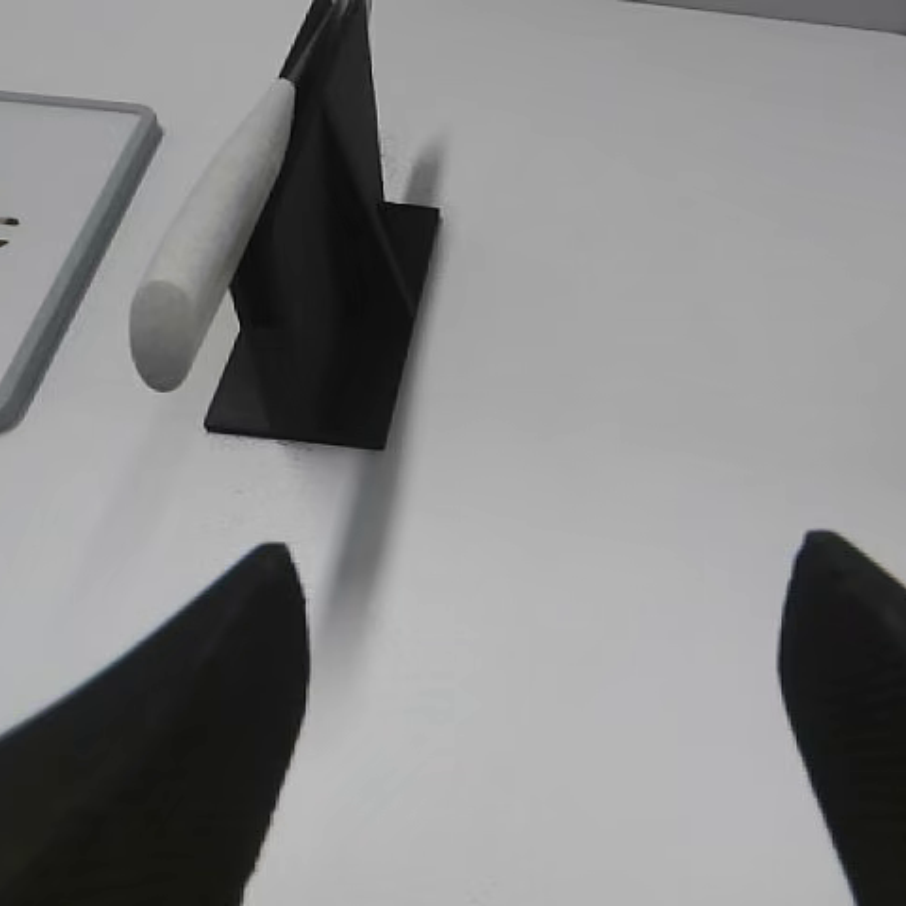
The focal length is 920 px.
Prompt: What's the forward offset of the handle from the fingertips along the tool axis?
Response: 16.1 centimetres.

Prompt: Quick one: fingertip distance to the black stand at (333, 272)?
Response: 30.8 centimetres.

Prompt: Align with the handle: left or right?
Response: Left.

